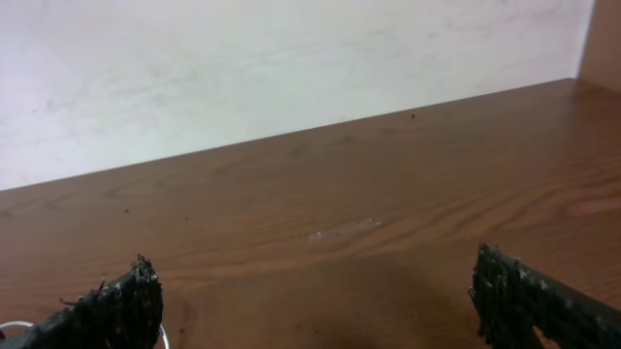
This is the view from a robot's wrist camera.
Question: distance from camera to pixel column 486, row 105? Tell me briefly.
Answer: 56.2cm from the camera.

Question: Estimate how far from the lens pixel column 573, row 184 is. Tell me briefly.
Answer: Around 35.0cm.

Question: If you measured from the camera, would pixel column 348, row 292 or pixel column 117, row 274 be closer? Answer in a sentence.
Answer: Pixel column 348, row 292 is closest.

